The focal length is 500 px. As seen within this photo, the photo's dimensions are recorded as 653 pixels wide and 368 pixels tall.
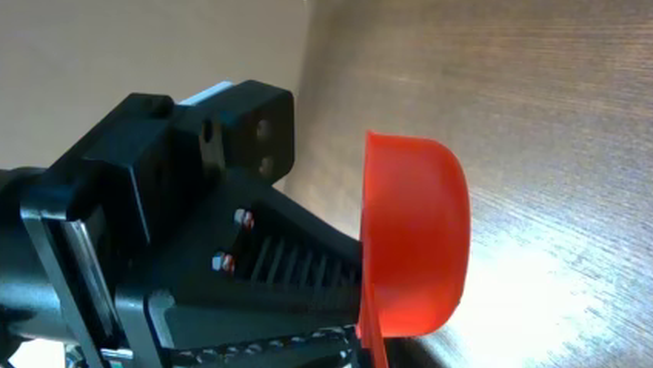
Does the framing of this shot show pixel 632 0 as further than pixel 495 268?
No

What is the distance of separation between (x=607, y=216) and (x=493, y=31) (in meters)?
0.166

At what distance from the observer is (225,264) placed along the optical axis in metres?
0.138

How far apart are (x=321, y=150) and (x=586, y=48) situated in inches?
17.33

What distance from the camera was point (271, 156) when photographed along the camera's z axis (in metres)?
0.216

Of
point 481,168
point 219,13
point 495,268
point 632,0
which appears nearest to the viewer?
point 632,0

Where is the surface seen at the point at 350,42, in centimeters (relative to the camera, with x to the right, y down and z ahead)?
(2.9, -17.4, 63.0)

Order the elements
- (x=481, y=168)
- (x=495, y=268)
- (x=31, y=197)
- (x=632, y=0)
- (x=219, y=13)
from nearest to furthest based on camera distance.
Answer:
1. (x=31, y=197)
2. (x=632, y=0)
3. (x=495, y=268)
4. (x=481, y=168)
5. (x=219, y=13)

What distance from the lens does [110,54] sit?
746mm

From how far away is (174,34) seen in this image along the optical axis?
762 mm

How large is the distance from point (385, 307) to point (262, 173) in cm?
10.2

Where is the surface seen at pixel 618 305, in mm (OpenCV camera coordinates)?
(145, 60, 244)

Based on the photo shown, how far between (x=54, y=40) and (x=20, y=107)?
11.0cm

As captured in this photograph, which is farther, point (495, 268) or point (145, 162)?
point (495, 268)

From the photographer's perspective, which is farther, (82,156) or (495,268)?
(495,268)

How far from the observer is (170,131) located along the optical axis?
0.147 metres

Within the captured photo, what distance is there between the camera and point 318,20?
2.516ft

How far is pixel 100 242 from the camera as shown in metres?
0.125

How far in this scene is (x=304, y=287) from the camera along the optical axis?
14.2 centimetres

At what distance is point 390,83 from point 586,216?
283 mm

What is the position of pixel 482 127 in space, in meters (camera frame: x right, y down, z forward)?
(0.112, -0.040, 0.363)

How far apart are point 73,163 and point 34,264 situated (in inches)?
1.46

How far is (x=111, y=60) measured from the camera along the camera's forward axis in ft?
2.457
